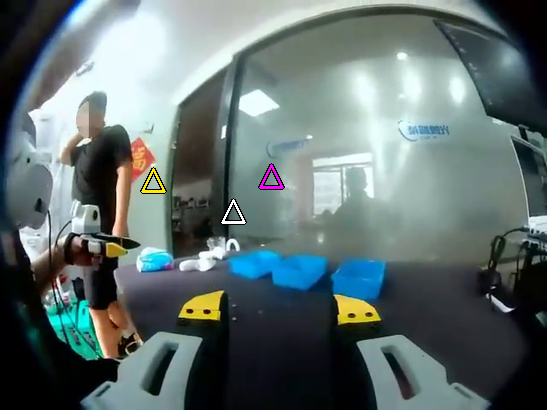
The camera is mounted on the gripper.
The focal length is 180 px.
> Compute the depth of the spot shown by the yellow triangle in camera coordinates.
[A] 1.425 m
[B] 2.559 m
A
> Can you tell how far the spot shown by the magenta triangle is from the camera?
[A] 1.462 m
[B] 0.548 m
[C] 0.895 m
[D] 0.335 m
C
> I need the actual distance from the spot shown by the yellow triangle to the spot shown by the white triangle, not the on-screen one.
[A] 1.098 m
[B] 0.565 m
A
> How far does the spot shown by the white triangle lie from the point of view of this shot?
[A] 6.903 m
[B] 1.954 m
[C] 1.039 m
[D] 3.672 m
C
